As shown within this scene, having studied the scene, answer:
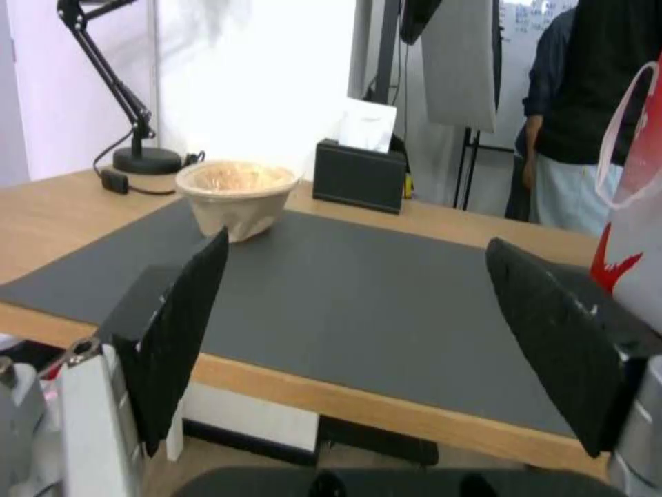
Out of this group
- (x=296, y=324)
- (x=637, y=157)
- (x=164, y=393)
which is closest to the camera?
(x=164, y=393)

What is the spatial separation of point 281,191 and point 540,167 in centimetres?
123.9

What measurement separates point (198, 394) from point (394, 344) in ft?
3.502

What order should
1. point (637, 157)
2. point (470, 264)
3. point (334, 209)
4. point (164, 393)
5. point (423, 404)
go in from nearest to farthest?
point (164, 393), point (423, 404), point (637, 157), point (470, 264), point (334, 209)

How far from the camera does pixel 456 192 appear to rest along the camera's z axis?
2.763 metres

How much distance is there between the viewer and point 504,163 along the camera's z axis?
2.774m

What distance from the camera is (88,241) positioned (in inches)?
17.22

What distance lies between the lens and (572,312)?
0.281 feet

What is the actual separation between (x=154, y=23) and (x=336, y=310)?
2.711 feet

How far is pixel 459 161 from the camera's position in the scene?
9.733 feet

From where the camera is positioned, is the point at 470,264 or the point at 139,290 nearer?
the point at 139,290

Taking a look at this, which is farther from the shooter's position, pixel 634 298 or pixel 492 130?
pixel 492 130

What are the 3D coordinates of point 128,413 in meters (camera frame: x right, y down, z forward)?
(-0.045, 0.028, 0.075)

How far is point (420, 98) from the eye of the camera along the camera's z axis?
2891mm

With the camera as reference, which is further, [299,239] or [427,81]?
[427,81]

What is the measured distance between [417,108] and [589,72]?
184.5 centimetres

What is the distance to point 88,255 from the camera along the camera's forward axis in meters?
0.399

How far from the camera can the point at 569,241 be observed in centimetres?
75.4

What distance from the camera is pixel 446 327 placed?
0.383m

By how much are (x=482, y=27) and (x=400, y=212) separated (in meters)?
1.244

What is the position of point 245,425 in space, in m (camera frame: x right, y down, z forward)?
(-0.303, 0.476, 1.213)

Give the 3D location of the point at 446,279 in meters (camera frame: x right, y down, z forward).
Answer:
(0.170, 0.032, 0.487)

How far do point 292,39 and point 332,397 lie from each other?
0.733 meters
